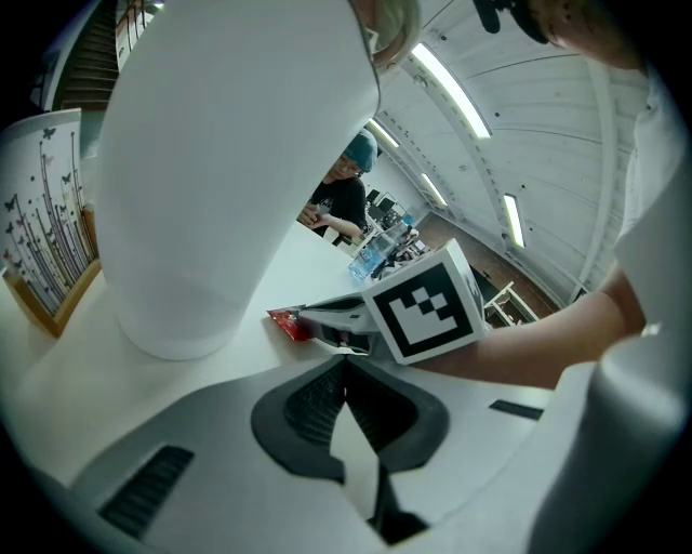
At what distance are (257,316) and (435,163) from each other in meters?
4.945

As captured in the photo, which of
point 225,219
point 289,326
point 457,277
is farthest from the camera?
point 289,326

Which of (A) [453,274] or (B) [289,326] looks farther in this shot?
(B) [289,326]

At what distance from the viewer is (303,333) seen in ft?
0.633

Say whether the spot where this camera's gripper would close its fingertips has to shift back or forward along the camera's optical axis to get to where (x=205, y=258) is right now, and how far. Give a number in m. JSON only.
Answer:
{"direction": "back", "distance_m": 0.043}

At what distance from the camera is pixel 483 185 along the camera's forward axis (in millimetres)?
2141

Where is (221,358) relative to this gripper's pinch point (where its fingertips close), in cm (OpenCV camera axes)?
(-12.8, 2.7, 1.8)

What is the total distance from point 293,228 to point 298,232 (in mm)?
18

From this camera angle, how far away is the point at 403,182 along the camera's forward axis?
4.619 metres

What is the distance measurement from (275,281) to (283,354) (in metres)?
0.121

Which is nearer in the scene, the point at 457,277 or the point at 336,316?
the point at 457,277

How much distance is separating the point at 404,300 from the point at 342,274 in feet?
1.151

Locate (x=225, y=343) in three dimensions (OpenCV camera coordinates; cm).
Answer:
(-12.0, 6.8, 13.8)

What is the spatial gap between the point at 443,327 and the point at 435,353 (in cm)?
2.1

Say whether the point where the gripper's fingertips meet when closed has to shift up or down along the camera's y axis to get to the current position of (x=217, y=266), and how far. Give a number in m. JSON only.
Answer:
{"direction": "up", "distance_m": 0.059}

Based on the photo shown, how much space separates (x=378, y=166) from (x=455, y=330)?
18.316ft

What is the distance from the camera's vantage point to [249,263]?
0.312ft

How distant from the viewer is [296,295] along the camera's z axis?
0.268m

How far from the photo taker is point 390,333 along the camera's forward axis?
11.0 cm

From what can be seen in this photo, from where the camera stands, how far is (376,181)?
4620mm

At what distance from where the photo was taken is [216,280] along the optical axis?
83 mm

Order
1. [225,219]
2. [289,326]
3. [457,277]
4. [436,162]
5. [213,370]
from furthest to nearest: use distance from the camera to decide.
[436,162] → [289,326] → [213,370] → [457,277] → [225,219]

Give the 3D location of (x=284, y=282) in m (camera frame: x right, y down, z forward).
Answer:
(-0.101, 0.011, 0.270)

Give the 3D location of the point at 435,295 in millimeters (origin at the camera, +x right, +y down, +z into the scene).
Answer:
(57, 12, 94)

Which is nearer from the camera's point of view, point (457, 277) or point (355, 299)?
point (457, 277)

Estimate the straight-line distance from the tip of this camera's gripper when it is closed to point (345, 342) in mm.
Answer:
51

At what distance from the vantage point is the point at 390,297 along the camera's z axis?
0.106 meters
